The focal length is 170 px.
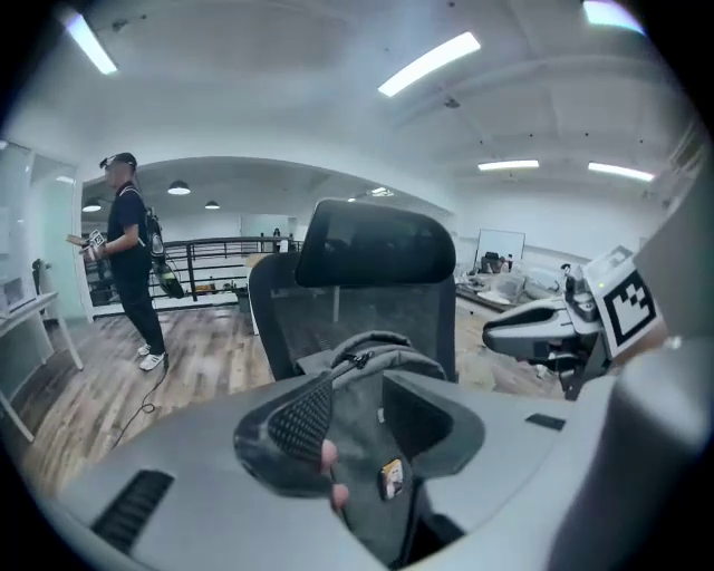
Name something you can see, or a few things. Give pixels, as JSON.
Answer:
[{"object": "person", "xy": [131, 262]}]

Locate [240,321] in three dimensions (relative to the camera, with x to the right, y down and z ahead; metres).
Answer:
(-1.473, 0.439, 1.869)

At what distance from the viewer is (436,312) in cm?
44.5

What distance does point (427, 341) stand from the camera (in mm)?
426

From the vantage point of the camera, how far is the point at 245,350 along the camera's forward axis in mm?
1384

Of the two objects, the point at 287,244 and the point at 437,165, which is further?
the point at 437,165

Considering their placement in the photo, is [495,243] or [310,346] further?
[495,243]

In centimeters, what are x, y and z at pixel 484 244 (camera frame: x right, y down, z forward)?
(347.5, -115.5, 386.2)

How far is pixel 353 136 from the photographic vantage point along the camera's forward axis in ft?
8.06

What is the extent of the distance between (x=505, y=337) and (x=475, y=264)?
16.782 feet

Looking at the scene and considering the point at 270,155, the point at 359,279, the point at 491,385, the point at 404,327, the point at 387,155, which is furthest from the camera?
the point at 387,155

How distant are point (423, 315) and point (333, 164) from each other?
9.957 feet

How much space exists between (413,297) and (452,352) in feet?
0.70

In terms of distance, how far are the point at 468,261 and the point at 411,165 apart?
3040 mm

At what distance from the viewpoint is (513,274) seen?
2.522 ft

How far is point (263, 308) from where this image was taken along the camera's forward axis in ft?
0.91

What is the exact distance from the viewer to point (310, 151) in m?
2.23

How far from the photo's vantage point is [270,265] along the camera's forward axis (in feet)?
0.96
